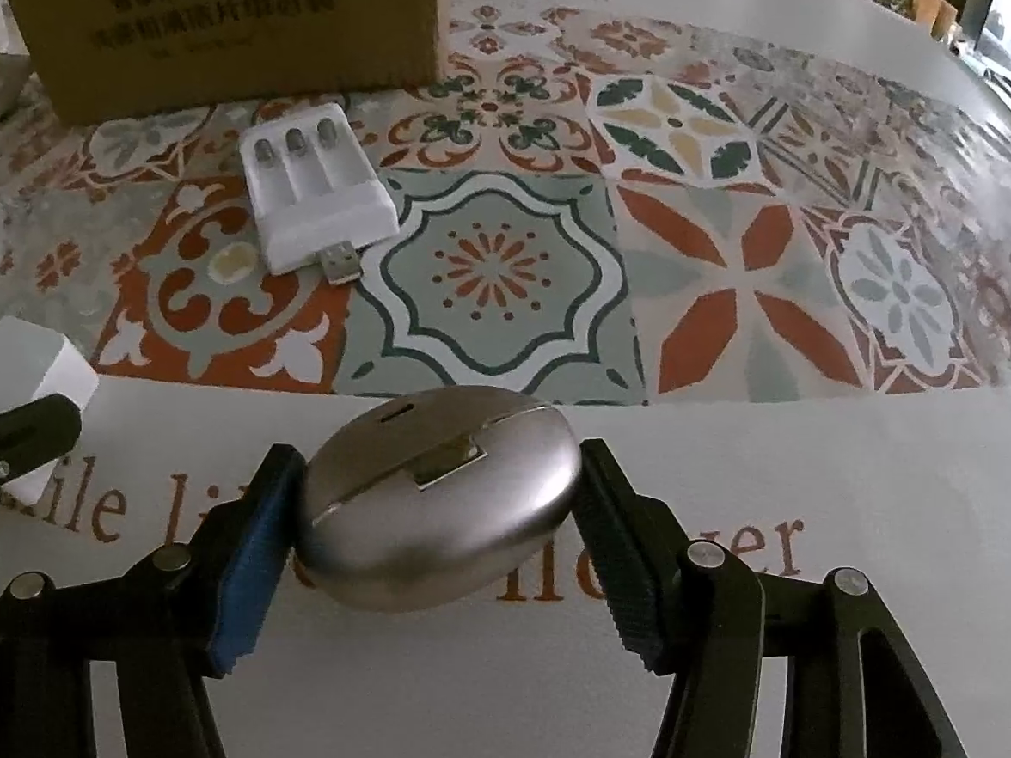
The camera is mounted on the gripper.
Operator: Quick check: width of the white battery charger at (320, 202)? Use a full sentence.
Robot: The estimated width of the white battery charger at (320, 202) is 4.6 cm.
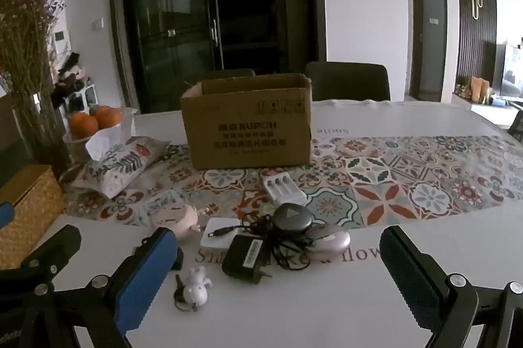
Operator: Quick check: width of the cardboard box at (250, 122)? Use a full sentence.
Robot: The estimated width of the cardboard box at (250, 122) is 22.2 cm.
